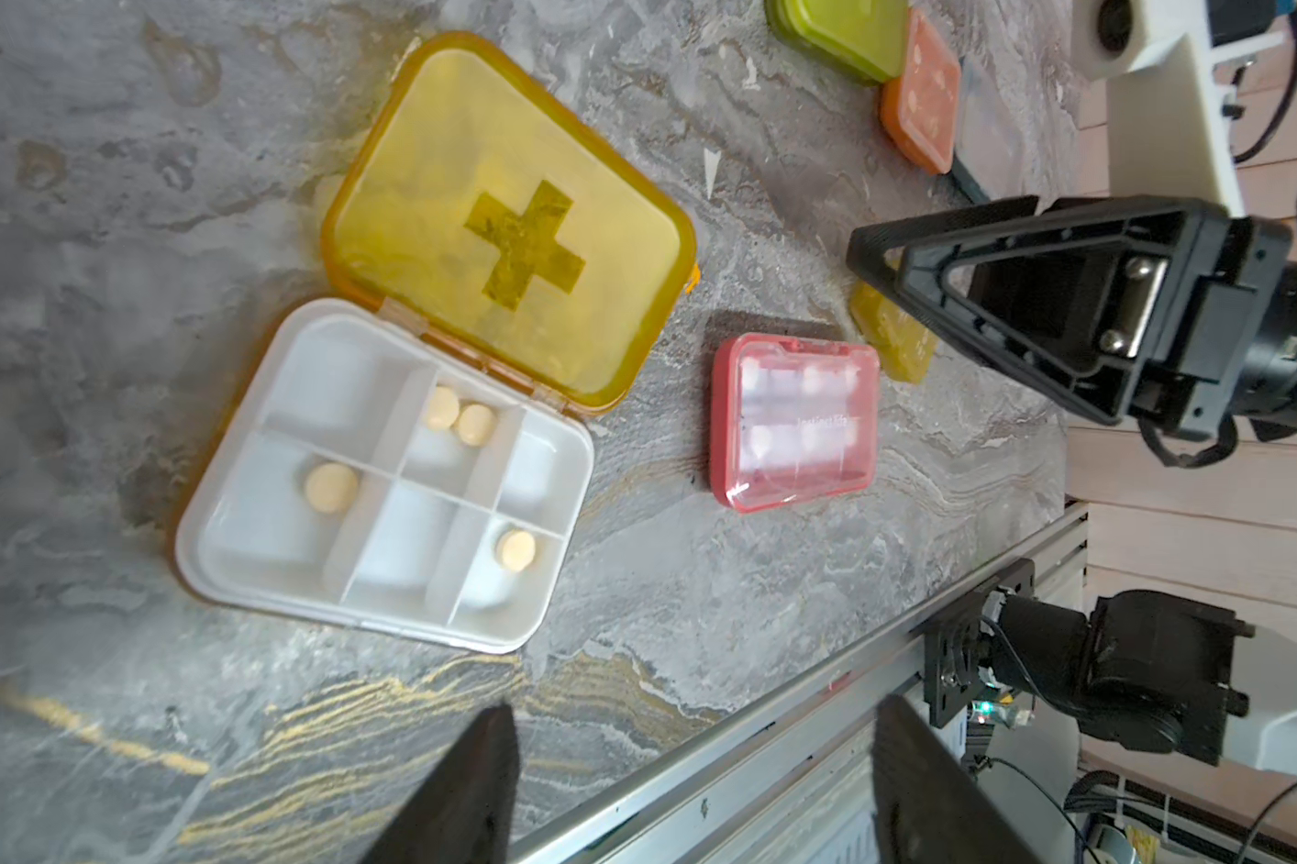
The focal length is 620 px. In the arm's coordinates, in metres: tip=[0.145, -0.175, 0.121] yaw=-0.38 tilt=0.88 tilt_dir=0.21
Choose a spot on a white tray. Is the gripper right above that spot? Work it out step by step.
White tray: pixel (393, 567)
Spot straight below the gripper: (446, 581)
Offset right in the picture ≈ -0.013 m
Offset up in the picture ≈ 0.006 m
Picture right, in the arm's axes = (cos(yaw), sin(yaw)) = (cos(-0.38), sin(-0.38)) = (0.929, -0.371)
Picture up, in the arm's axes = (-sin(yaw), cos(yaw)) = (0.371, 0.929)
Move = offset right · picture right + offset up · picture up = -0.013 · (0.929, -0.371) + 0.006 · (0.371, 0.929) = (-0.010, 0.010) m
Goal = tip + move = (0.145, -0.175) + (-0.010, 0.010) = (0.135, -0.165) m
Distance to move = √((-0.010)² + 0.010²) = 0.014 m
Lined up (within 0.02 m)? 0.014 < 0.02, so yes
